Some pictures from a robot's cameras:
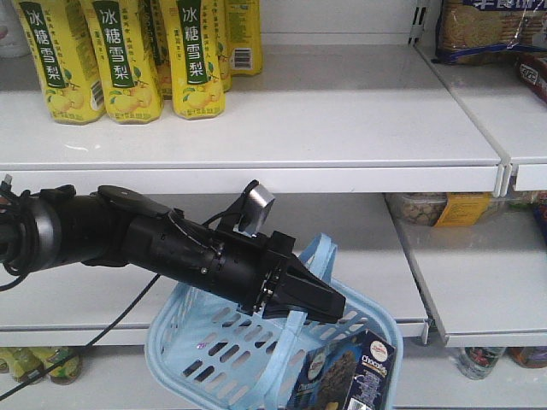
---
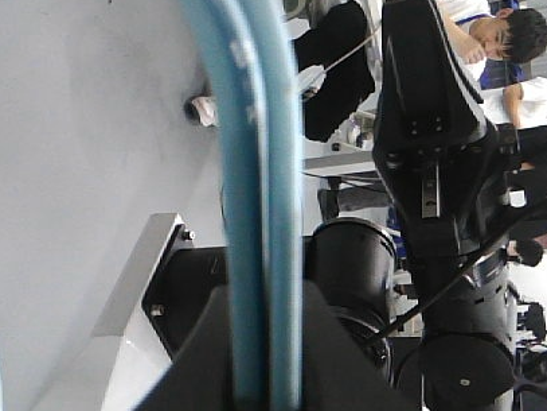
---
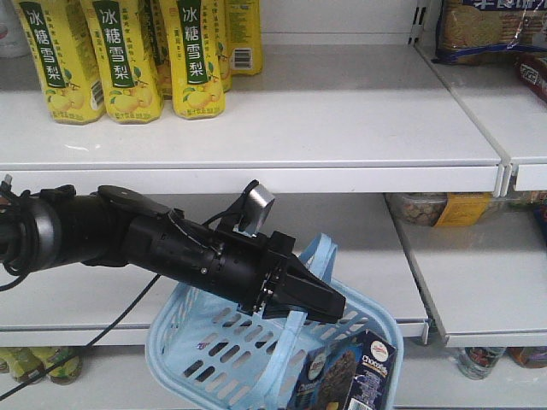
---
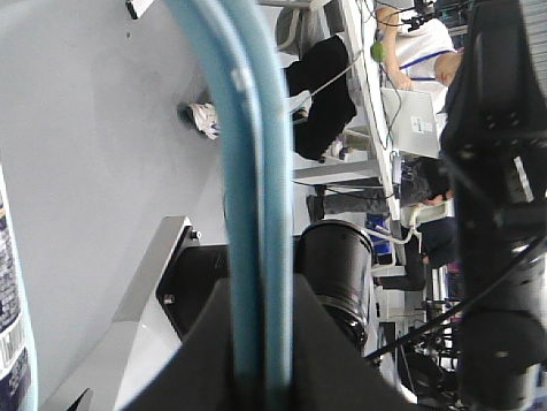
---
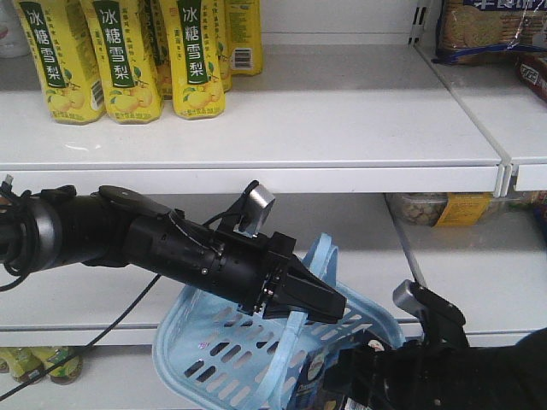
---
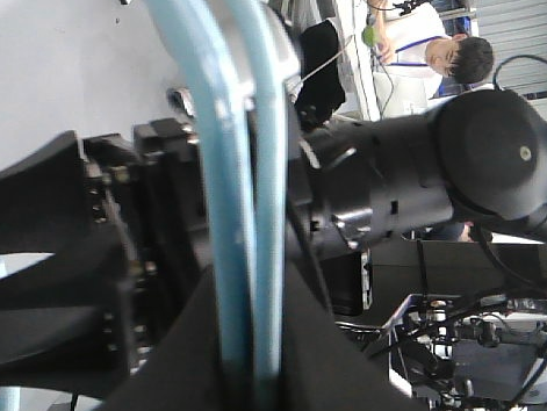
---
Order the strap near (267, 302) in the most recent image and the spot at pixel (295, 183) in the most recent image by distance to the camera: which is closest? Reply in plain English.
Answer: Pretty sure it's the strap near (267, 302) in the most recent image.
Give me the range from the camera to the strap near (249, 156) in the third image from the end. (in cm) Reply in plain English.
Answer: 7.9 centimeters, roughly.
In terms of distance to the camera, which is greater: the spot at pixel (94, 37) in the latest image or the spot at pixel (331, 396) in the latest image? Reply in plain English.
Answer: I'd go with the spot at pixel (94, 37) in the latest image.
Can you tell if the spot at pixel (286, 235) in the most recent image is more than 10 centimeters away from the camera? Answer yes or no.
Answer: yes
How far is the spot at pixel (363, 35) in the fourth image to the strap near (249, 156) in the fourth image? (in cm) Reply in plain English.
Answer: About 207.8 centimeters.
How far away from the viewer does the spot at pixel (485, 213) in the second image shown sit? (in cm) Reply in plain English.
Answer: Its depth is about 36.2 centimeters.
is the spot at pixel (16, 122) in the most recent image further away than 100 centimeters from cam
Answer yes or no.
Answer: yes
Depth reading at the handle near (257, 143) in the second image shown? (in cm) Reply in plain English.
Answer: It's 8.2 centimeters away.
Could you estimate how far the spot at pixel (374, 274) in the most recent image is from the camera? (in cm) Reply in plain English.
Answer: It's 47.9 centimeters away.
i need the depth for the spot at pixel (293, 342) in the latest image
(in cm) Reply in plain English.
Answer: Its depth is about 9.0 centimeters.
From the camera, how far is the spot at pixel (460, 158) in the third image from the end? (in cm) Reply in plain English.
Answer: The depth is 37.0 centimeters.
